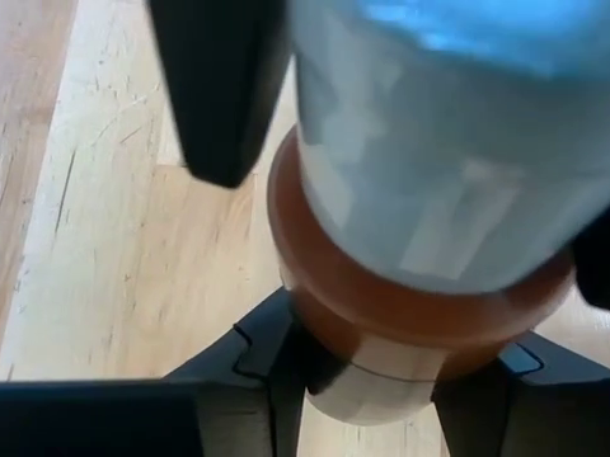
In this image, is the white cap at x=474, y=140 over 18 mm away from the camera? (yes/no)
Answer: yes
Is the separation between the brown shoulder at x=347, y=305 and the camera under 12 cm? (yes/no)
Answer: yes
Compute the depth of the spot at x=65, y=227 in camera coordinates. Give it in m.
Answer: around 0.177 m
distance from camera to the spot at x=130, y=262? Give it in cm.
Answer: around 17.6 cm
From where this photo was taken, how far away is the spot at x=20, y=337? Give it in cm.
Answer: around 16.7 cm
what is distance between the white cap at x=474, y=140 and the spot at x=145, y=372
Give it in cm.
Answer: around 16.5 cm
